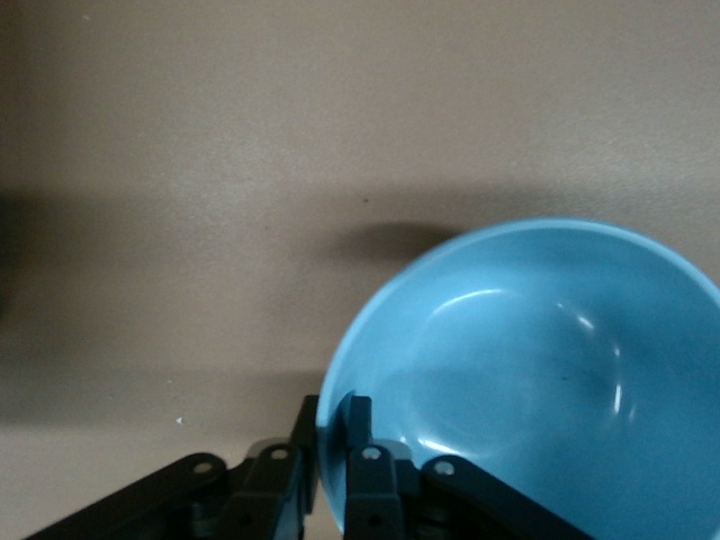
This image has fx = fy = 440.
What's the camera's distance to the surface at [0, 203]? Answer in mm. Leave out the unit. 166
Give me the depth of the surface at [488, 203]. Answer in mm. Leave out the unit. 169
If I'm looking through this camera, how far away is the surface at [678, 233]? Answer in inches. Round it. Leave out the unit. 7
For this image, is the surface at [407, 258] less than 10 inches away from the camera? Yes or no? Yes
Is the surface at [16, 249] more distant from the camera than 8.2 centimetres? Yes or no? Yes
